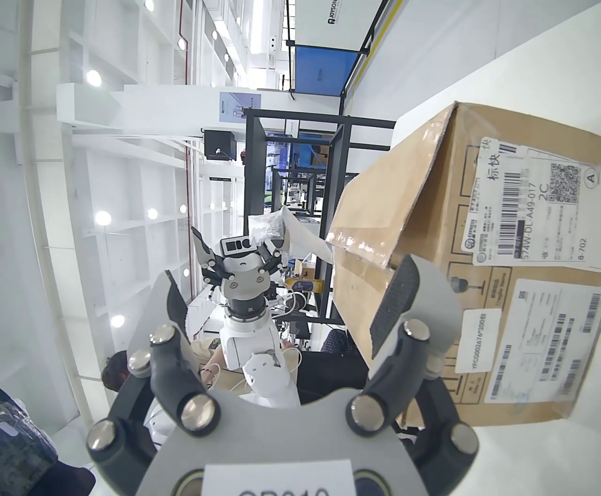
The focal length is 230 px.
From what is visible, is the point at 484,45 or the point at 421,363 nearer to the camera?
the point at 421,363

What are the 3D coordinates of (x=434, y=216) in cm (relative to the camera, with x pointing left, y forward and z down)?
(-10.1, 15.8, -2.1)

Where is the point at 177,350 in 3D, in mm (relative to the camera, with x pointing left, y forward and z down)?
(37, 72, 33)

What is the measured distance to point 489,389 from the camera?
16.5cm

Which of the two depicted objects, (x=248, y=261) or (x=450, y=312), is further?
(x=248, y=261)

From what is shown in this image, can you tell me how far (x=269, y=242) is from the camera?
1.059 feet

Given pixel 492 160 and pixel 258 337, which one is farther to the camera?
pixel 258 337

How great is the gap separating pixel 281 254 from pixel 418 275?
245mm

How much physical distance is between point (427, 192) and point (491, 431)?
12.43 inches

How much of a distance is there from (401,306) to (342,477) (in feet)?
0.168

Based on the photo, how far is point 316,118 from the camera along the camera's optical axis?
76.3cm

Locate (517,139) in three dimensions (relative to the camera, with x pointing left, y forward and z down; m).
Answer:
(-0.152, 0.140, -0.072)

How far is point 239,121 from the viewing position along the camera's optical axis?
12.765ft

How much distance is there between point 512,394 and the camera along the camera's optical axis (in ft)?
0.542

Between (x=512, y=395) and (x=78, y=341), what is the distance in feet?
16.156

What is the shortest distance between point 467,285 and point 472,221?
0.044m

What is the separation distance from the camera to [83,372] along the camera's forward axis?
11.426 feet

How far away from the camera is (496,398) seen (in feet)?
0.544

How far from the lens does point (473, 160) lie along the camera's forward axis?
14.3 cm

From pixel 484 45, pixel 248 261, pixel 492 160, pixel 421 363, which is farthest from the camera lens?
pixel 484 45

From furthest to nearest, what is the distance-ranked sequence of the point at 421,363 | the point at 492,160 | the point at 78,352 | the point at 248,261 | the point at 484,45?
the point at 78,352 > the point at 484,45 > the point at 248,261 > the point at 492,160 > the point at 421,363

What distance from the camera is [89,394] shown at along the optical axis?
11.596 ft

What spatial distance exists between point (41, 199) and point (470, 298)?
14.801ft
